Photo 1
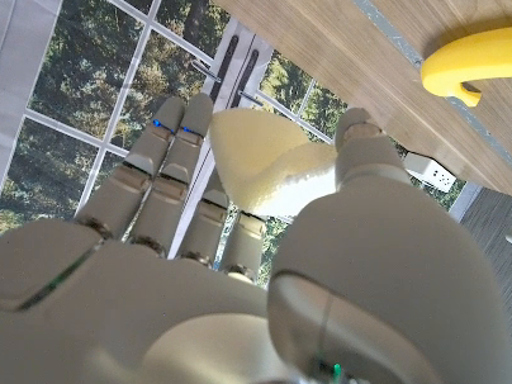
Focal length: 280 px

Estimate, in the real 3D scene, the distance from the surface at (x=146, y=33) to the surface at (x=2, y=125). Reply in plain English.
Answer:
The 3D distance between the surface at (x=146, y=33) and the surface at (x=2, y=125) comes to 25.3 cm.
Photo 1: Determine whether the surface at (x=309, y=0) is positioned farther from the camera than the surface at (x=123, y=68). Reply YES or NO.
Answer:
NO
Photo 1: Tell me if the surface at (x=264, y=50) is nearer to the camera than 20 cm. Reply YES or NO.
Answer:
NO
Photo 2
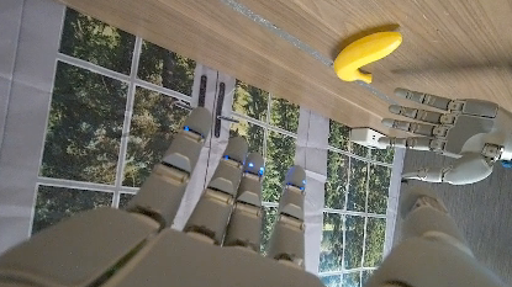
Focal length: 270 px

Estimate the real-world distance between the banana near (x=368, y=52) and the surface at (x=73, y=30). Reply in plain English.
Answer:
The distance of the banana near (x=368, y=52) from the surface at (x=73, y=30) is about 49.7 cm.
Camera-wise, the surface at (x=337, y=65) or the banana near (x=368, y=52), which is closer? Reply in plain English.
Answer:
Weighing the surface at (x=337, y=65) against the banana near (x=368, y=52) for camera distance, the nearer is the banana near (x=368, y=52).
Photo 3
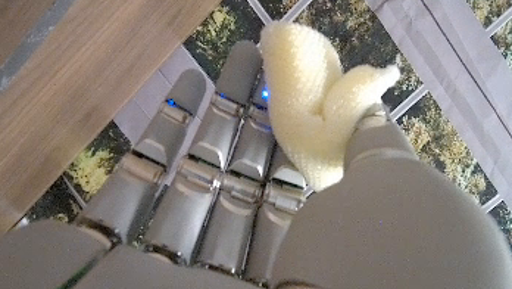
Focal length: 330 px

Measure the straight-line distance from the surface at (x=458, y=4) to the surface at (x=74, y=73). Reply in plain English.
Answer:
The segment joining the surface at (x=458, y=4) and the surface at (x=74, y=73) has a length of 48.6 cm.
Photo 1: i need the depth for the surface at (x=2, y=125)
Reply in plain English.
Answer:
The surface at (x=2, y=125) appears at a camera distance of 38.8 cm.
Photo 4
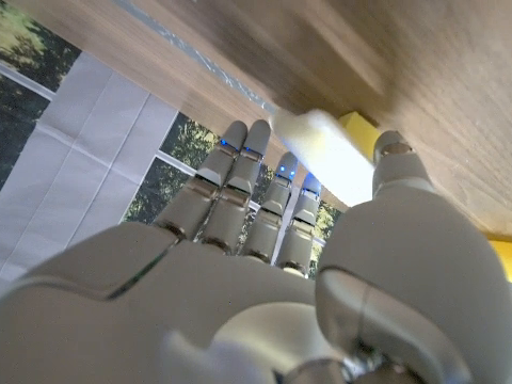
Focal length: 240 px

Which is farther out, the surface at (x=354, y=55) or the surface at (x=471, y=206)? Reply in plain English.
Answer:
Between the surface at (x=354, y=55) and the surface at (x=471, y=206), the greater distance from the camera belongs to the surface at (x=471, y=206).
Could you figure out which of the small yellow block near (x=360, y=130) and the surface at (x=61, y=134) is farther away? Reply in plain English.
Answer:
Comparing how far the small yellow block near (x=360, y=130) and the surface at (x=61, y=134) are from the camera, the farther is the surface at (x=61, y=134).
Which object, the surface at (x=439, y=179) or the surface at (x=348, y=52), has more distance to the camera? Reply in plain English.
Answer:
For the surface at (x=439, y=179) versus the surface at (x=348, y=52), the deeper object is the surface at (x=439, y=179).
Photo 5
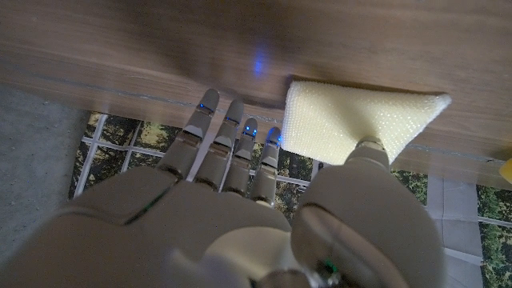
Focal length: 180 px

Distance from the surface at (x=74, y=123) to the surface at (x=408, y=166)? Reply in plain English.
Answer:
The 3D distance between the surface at (x=408, y=166) and the surface at (x=74, y=123) comes to 89.7 cm.
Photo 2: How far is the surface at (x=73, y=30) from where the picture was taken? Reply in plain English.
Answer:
The surface at (x=73, y=30) appears at a camera distance of 53.9 cm.
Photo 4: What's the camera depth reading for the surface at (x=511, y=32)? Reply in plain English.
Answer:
Relative to the camera, the surface at (x=511, y=32) sits at a depth of 6.7 cm.
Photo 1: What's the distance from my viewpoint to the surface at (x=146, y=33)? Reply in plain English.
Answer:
The surface at (x=146, y=33) is at a depth of 43.7 cm.
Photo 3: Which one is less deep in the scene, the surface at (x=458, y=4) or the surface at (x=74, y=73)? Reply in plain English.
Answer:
In the depth comparison of the surface at (x=458, y=4) and the surface at (x=74, y=73), the closer one is the surface at (x=74, y=73).
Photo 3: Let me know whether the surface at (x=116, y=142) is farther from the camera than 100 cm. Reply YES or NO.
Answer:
NO
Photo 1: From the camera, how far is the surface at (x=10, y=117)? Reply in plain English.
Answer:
The surface at (x=10, y=117) sits 39.0 cm from the camera.
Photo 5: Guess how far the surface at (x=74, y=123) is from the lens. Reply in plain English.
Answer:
Seen from the camera, the surface at (x=74, y=123) lies at a depth of 51.7 cm.
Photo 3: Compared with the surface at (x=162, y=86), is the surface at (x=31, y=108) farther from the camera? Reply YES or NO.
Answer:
NO
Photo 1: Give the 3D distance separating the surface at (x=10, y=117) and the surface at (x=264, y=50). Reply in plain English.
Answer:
The vector from the surface at (x=10, y=117) to the surface at (x=264, y=50) has a length of 43.0 cm.
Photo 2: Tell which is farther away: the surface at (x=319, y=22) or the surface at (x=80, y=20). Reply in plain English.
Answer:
Of the surface at (x=319, y=22) and the surface at (x=80, y=20), the camera is farther from the surface at (x=80, y=20).
